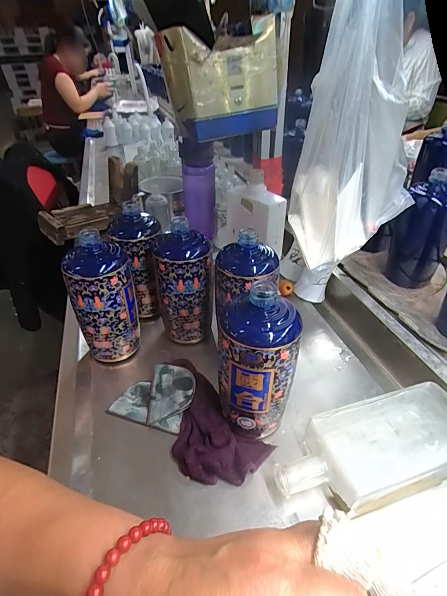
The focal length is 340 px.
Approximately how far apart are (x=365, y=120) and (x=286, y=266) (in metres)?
0.33

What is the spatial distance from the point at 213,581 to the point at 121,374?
0.38 m

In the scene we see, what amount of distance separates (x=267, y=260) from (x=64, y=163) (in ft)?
7.79

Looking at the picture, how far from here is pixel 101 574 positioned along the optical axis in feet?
0.56

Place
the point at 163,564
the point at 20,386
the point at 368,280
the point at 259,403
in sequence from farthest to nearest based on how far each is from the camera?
the point at 20,386, the point at 368,280, the point at 259,403, the point at 163,564

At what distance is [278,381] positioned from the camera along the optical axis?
1.094ft

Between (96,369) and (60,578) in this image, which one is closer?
(60,578)

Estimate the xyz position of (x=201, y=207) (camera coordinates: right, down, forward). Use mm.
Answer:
(-52, -213, 796)

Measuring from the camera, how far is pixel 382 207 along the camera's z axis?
46.5 centimetres

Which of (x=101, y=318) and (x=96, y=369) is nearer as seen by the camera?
(x=101, y=318)

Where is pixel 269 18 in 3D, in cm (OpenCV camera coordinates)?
(6.5, -39.5, 47.6)

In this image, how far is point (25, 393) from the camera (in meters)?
1.20

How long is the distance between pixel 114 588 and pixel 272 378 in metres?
0.20

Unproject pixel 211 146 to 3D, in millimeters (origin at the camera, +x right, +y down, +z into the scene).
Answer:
(-24, -300, 666)

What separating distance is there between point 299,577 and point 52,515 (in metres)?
0.16

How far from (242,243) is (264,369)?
16.7 cm

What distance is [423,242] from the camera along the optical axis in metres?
0.56

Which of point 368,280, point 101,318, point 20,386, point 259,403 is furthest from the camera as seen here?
point 20,386

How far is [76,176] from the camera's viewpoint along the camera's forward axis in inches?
93.15

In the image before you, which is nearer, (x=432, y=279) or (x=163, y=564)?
(x=163, y=564)

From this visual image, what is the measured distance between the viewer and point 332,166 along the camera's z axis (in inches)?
14.97

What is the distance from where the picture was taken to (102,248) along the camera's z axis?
0.42 metres

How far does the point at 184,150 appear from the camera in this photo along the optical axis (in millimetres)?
729
